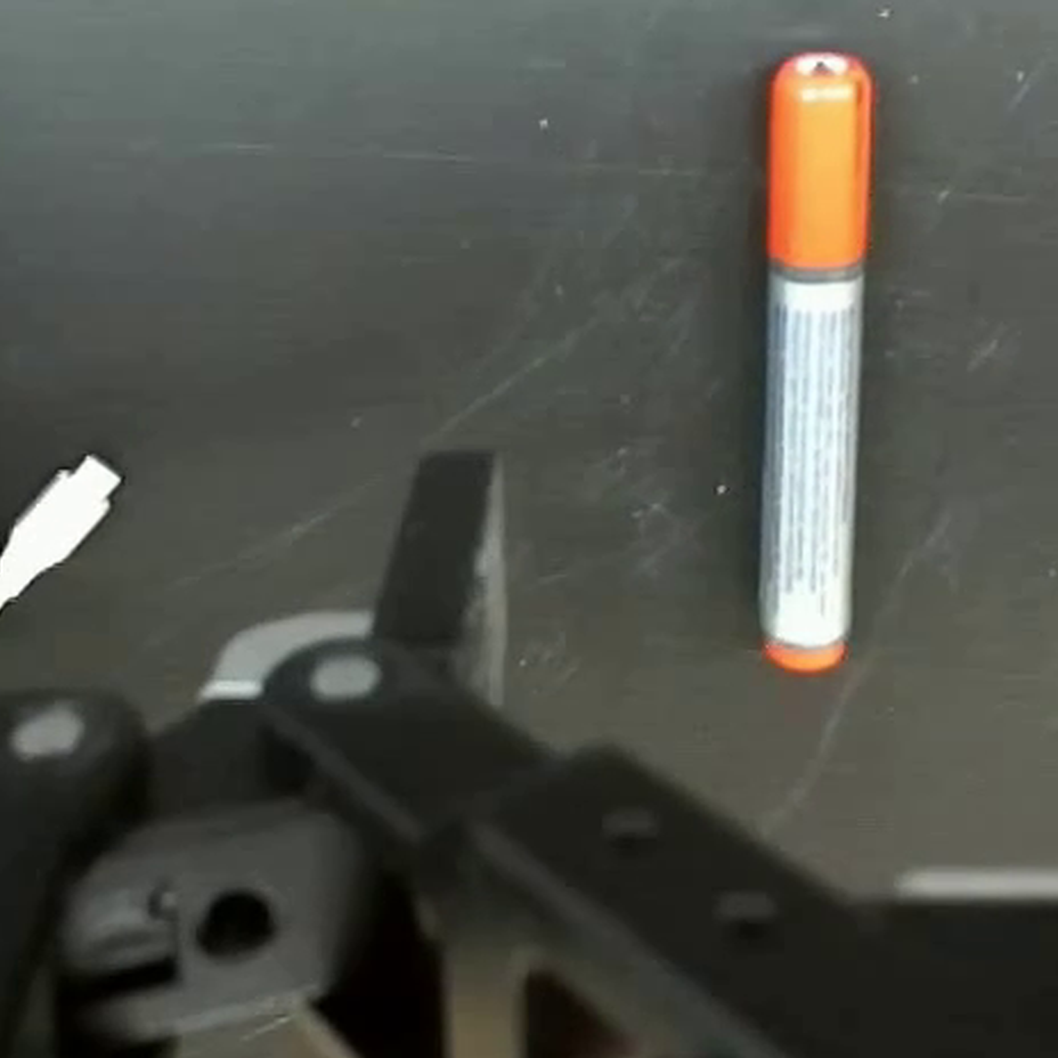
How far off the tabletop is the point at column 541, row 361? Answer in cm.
The point at column 541, row 361 is 0.0 cm above the tabletop.
